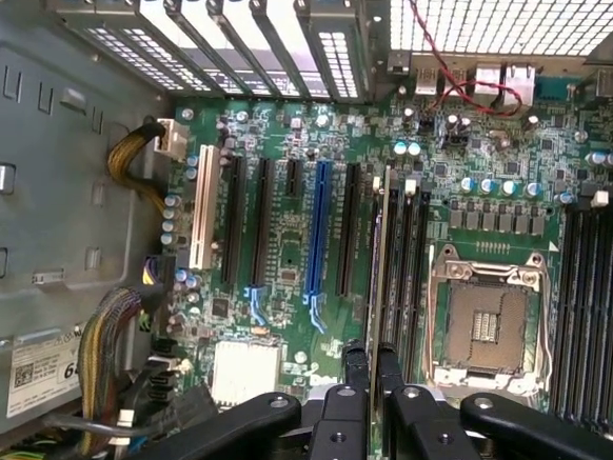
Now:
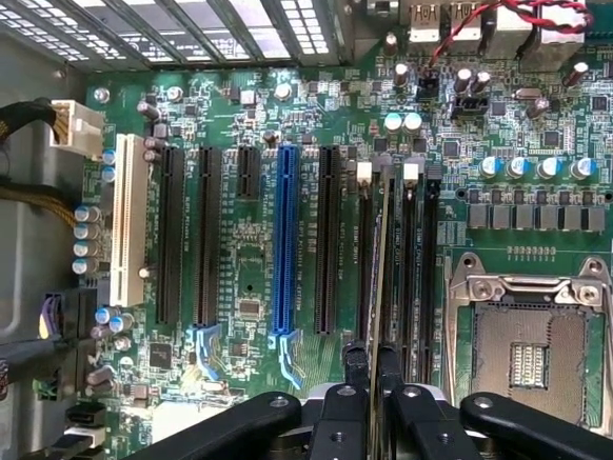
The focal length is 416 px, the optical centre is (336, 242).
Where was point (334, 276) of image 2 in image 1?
[352, 256]
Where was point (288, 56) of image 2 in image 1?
[327, 95]
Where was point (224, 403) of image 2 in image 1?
[267, 343]
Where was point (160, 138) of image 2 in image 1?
[230, 148]
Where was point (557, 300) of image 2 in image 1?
[508, 281]
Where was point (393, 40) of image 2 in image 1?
[403, 91]
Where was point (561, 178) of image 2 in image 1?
[517, 195]
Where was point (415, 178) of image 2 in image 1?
[413, 190]
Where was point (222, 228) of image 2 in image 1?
[272, 217]
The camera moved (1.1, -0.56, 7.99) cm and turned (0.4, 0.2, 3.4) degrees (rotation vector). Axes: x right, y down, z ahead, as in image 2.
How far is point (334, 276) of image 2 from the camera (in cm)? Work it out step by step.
Same point in image 1: (352, 256)
Lens distortion: small
Corrected for the turn = (352, 256) rotated by (-0.4, -0.2, -3.4) degrees = (351, 258)
Shift in y = 258 - 276 = -18 px
Pixels from centre = 258 - 242 = 16 px
Depth = (focal length · move down - pixels from centre · move ahead) / shift = (416 · (-0.56) - 16 · 7.99) / (-18) = (-232.96 - 127.84) / (-18) = -360.8 / (-18) = 20.0 cm
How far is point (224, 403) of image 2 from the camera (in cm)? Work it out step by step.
Same point in image 1: (267, 343)
Lens distortion: small
Corrected for the turn = (267, 343) rotated by (-0.4, -0.2, -3.4) degrees = (272, 350)
Shift in y = 350 - 403 = -53 px
Pixels from centre = 350 - 242 = 108 px
Depth = (focal length · move down - pixels from centre · move ahead) / shift = (416 · (-0.56) - 108 · 7.99) / (-53) = (-232.96 - 862.92) / (-53) = -1095.88 / (-53) = 20.7 cm
